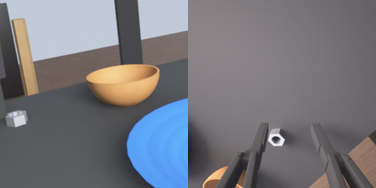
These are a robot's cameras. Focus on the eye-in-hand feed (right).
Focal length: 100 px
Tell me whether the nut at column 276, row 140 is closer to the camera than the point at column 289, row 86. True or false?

false

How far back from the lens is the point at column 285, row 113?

170 millimetres

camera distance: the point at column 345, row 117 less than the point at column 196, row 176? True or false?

true

